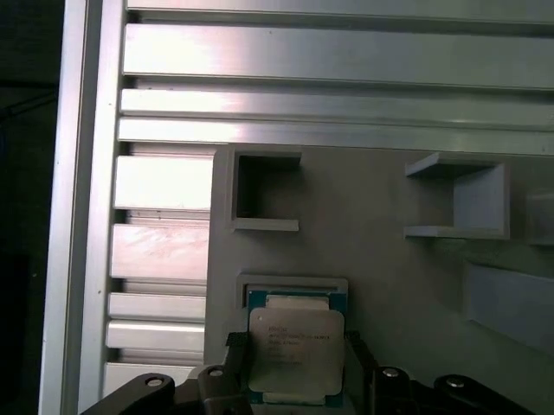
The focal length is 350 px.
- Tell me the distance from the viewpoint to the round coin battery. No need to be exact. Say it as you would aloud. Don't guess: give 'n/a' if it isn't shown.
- n/a
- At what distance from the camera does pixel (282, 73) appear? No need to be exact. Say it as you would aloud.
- twenty centimetres
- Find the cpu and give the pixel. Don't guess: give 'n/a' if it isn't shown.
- (296, 350)
